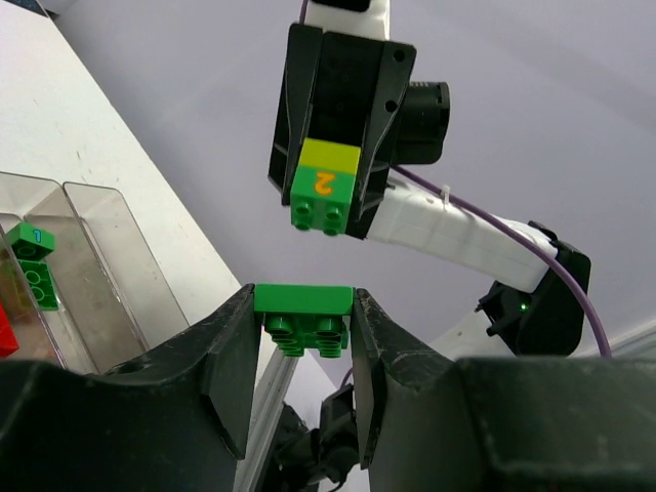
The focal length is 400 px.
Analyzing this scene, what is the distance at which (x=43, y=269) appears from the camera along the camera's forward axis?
0.37m

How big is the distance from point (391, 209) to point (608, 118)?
49.1 centimetres

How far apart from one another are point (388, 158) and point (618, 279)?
2.037 feet

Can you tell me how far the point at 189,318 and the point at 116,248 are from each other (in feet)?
0.46

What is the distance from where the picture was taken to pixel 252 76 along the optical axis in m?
0.70

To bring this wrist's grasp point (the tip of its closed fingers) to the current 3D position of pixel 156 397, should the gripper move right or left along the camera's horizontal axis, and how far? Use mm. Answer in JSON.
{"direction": "left", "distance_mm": 17}

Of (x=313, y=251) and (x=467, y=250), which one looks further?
(x=313, y=251)

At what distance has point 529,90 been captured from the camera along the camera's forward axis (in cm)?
62.8

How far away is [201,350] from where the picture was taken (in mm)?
86

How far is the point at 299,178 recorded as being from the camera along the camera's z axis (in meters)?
0.21

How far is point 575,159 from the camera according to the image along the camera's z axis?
0.64 metres

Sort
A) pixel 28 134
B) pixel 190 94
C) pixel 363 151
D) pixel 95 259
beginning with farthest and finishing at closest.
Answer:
1. pixel 190 94
2. pixel 28 134
3. pixel 95 259
4. pixel 363 151

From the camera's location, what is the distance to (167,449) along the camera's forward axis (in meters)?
0.06

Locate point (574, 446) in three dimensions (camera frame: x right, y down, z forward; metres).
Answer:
(0.019, 0.015, 0.029)

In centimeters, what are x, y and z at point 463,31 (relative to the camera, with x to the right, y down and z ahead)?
(22.4, -34.1, 62.2)

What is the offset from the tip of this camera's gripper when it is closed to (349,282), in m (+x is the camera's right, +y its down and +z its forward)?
(0.060, 0.046, 0.625)

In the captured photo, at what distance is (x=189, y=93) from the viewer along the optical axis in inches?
28.14

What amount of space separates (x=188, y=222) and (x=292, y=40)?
0.49 metres

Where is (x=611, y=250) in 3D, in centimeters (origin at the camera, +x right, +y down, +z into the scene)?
(48.7, 0.1, 66.6)

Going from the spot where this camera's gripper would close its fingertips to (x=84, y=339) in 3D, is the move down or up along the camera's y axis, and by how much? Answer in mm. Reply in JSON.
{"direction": "down", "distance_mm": 70}

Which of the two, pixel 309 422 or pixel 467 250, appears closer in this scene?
pixel 467 250

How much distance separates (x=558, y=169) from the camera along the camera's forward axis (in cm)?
64.8

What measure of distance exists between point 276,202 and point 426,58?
1.147ft

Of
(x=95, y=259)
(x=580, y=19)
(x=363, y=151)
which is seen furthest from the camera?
(x=580, y=19)

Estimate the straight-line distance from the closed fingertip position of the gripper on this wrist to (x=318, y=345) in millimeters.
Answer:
20

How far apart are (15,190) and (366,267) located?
549mm

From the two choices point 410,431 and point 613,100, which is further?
point 613,100
